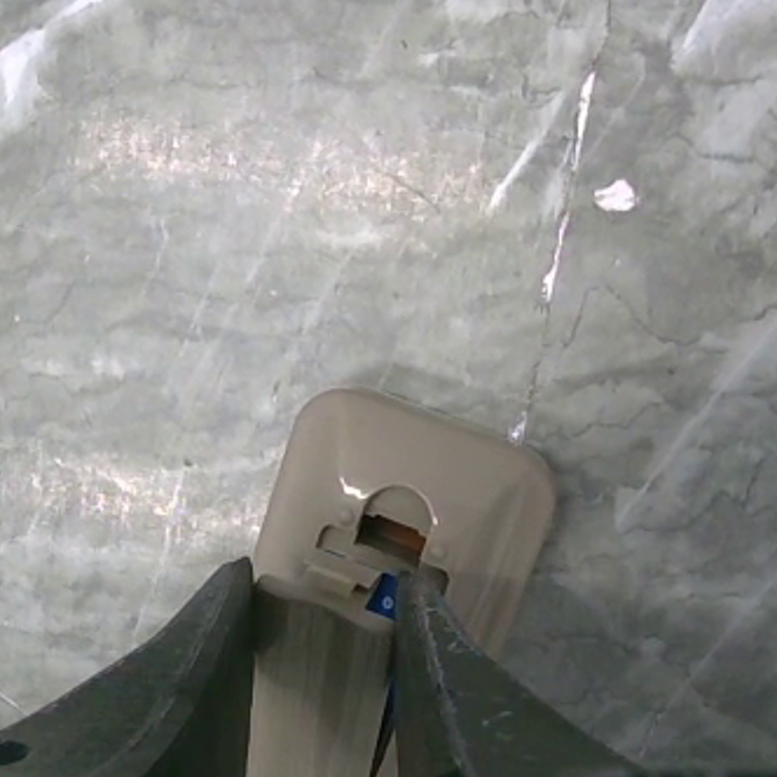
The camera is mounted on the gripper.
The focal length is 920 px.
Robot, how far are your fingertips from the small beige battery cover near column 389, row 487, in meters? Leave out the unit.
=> 0.022
